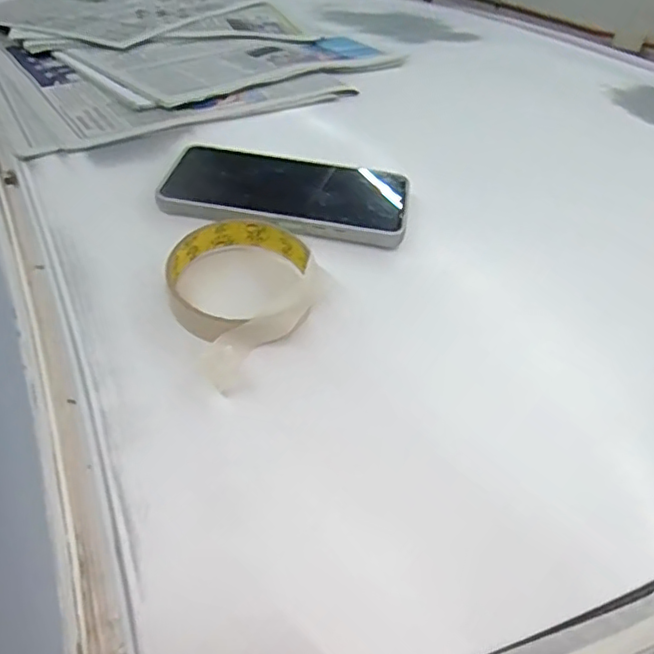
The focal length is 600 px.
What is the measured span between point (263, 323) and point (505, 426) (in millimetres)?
234

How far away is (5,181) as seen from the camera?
44.0 cm

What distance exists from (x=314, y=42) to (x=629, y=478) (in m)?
0.55

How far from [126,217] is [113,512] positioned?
201 millimetres

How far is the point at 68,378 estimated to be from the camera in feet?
1.02

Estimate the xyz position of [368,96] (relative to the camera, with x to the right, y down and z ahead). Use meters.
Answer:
(0.039, -0.218, 0.568)

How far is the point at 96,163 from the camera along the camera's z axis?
0.44 meters

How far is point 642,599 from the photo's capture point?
0.27 m

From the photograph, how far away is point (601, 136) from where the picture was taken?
0.64 meters

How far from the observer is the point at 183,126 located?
1.573 feet

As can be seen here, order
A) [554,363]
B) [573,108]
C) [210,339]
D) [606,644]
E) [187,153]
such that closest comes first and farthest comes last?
[606,644]
[210,339]
[187,153]
[554,363]
[573,108]

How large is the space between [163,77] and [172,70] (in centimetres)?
2.4

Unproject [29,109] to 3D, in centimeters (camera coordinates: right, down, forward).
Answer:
(-24.3, -17.7, 49.0)

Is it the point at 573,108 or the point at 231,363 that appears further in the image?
the point at 573,108

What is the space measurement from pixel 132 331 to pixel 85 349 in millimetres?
26

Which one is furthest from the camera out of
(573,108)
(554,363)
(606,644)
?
(573,108)

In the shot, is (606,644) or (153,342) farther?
(153,342)

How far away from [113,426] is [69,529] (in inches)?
1.92

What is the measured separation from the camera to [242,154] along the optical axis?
1.450ft

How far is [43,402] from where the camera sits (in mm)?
293

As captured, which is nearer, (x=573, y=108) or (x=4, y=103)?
(x=4, y=103)

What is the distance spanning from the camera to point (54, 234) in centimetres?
38.1

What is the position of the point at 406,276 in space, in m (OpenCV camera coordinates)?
(0.059, -0.037, 0.445)
